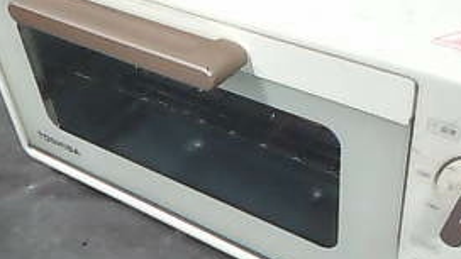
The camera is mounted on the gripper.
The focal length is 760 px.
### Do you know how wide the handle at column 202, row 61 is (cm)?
About 2.3 cm.

